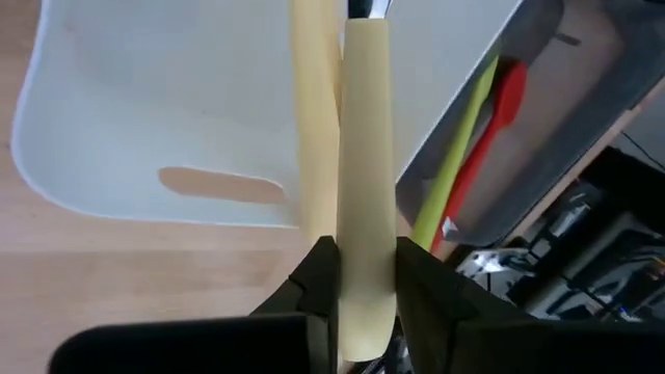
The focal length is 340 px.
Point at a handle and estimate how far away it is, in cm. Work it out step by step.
Location: (366, 208)
Opposite edges: (339, 190), (394, 190)
Size in the image = 394 − 339 = 55 px
Physical size ≈ 1.6 cm
Distance = focal length × physical size / size in the image = 340 × 1.6 / 55 = 9.9 cm
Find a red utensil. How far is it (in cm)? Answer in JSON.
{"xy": [509, 91], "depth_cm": 26.0}
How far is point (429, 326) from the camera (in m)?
0.076
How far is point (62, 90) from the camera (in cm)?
14.4
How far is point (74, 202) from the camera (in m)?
0.176
